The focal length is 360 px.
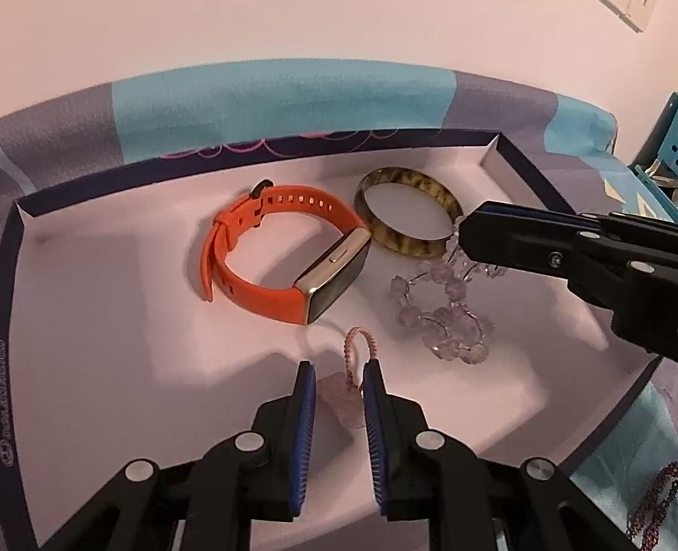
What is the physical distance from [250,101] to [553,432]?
24.7 cm

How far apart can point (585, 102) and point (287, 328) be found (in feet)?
1.587

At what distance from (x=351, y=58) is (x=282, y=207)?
0.140m

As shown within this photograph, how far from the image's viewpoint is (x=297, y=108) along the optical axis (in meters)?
0.220

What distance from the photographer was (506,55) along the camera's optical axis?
0.888 feet

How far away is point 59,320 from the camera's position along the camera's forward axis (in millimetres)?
119

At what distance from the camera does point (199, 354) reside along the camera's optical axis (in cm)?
12.8

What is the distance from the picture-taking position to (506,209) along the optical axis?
12.2cm

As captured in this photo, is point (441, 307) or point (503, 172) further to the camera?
point (503, 172)

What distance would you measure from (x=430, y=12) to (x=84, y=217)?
0.876ft

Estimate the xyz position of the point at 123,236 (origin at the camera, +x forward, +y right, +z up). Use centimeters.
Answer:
(14.8, -10.1, 1.8)

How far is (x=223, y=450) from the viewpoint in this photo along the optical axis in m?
0.072

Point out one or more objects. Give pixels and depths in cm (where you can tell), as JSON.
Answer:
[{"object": "purple bead bracelet", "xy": [654, 508]}, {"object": "clear crystal bead bracelet", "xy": [442, 312]}, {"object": "brown mottled bangle", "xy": [408, 217]}, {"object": "orange smartwatch", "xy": [269, 265], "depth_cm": 15.7}]

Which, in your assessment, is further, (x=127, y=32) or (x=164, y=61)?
(x=164, y=61)

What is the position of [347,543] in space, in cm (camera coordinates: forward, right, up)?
(9.9, 0.3, -9.1)

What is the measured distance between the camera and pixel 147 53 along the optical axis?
0.540ft

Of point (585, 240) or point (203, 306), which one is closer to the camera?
point (585, 240)

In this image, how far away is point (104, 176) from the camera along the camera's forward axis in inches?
5.35
